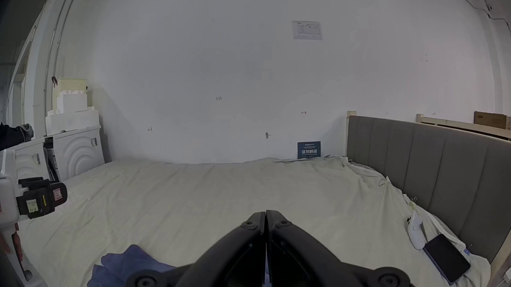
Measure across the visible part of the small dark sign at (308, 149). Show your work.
Real span ≈ 17.4 cm
Opposite edges: (297, 150), (320, 149)
Span in pixels = √((320 - 297)² + (150 - 149)²) = 23 px
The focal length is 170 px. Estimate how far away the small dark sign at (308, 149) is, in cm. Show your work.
Depth = focal length × real span / span in pixels = 170 × 17.4 / 23 = 128.6 cm
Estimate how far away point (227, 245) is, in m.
0.066
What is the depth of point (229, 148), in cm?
123.6
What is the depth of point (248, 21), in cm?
107.9
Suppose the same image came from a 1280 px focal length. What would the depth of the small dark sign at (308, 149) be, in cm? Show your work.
Depth = focal length × real span / span in pixels = 1280 × 17.4 / 23 = 968.3 cm
